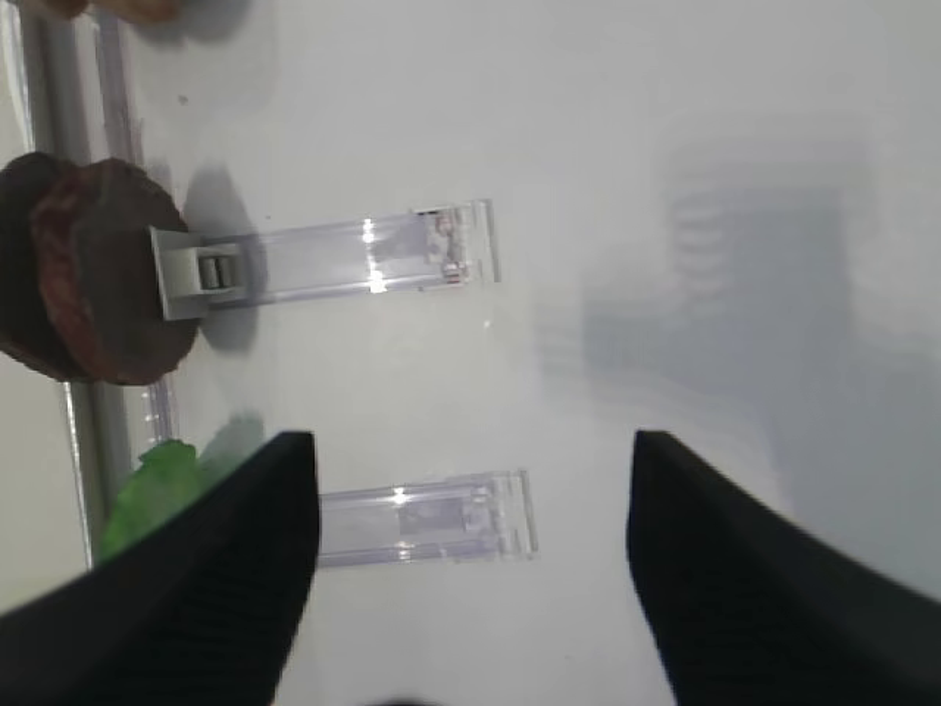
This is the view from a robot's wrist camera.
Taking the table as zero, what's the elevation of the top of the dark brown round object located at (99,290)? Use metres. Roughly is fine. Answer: roughly 0.10 m
